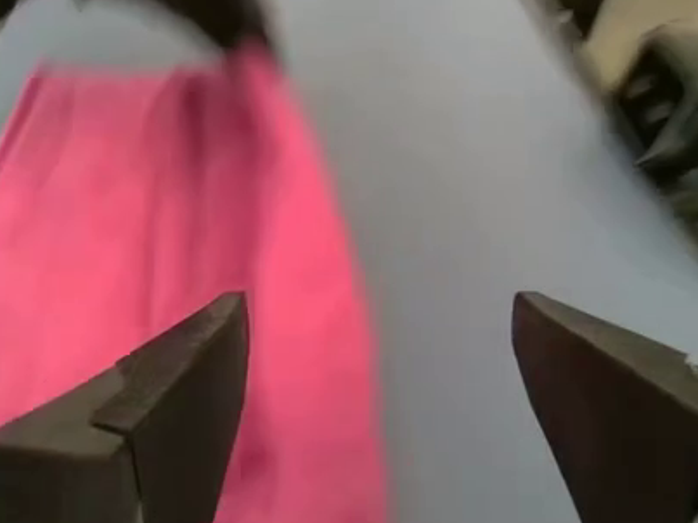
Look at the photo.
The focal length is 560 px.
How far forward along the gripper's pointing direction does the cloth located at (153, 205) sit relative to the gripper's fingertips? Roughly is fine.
approx. 12 cm
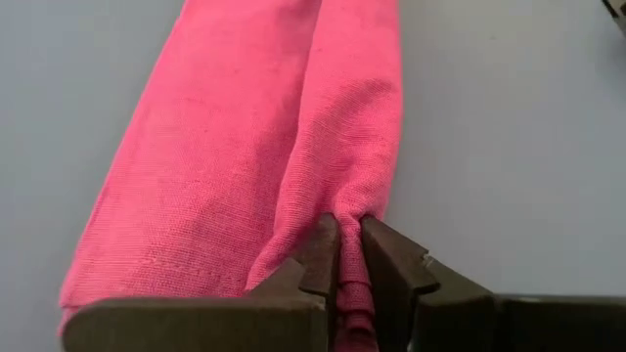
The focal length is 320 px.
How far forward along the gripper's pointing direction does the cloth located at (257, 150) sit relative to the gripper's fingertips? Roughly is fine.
approx. 3 cm
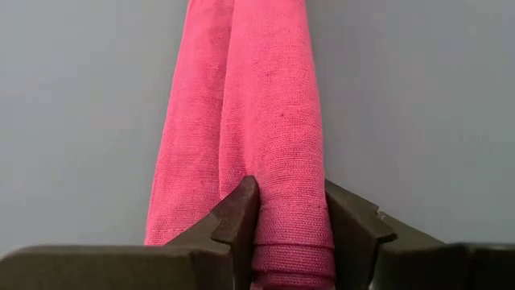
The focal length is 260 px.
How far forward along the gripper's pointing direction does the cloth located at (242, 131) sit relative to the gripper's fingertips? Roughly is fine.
approx. 1 cm
